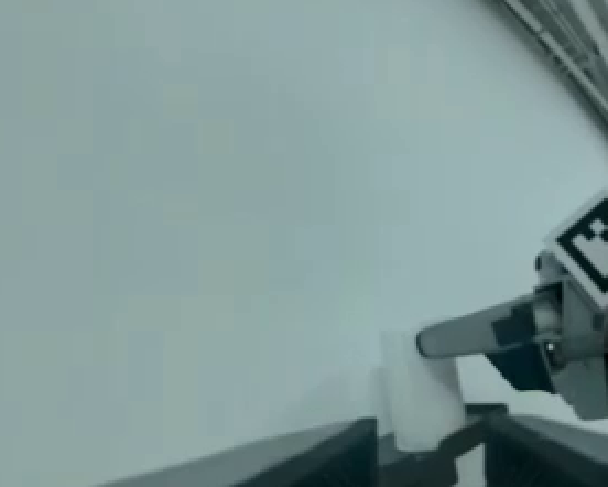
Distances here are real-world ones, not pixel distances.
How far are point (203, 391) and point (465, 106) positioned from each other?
626 millimetres

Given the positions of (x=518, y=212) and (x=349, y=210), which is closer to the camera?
(x=349, y=210)

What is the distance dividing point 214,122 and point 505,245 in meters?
0.456

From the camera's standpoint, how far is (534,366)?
0.740 ft

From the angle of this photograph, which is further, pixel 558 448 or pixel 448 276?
pixel 448 276

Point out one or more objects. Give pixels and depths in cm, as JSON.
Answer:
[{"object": "roll", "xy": [415, 391], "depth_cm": 23.3}]

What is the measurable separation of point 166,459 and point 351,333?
0.175m

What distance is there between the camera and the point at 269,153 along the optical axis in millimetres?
324

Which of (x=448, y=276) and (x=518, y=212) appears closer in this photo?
(x=448, y=276)

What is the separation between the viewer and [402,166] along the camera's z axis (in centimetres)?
41.8

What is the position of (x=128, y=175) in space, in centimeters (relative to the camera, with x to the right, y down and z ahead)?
(-13.3, -5.0, 25.3)

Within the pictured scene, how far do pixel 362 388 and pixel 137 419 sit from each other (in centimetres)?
17.5

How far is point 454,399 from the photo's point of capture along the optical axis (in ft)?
0.758

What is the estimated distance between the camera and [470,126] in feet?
1.795

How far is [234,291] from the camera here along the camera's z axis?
0.261m

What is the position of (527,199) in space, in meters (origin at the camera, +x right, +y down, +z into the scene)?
(0.445, -0.096, 0.568)

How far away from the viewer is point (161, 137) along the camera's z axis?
0.276 m

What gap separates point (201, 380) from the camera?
8.86 inches
